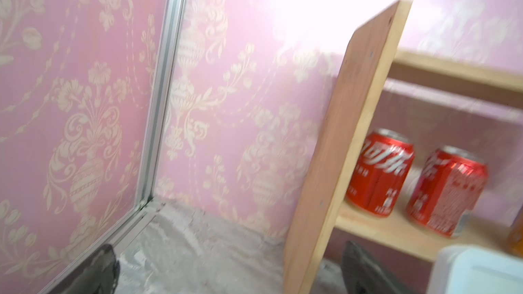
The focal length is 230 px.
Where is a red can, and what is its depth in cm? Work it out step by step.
Pixel: (386, 158)
Edge pixels: (364, 210), (396, 133)
Span in pixels = √((396 - 364)² + (210 - 133)²) = 83 px
Actual span ≈ 11.4 cm
Distance from the camera = focal length · actual span / span in pixels = 230 · 11.4 / 83 = 31.6 cm
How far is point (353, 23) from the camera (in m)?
0.50
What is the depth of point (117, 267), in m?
0.10
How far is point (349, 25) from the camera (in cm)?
50.6
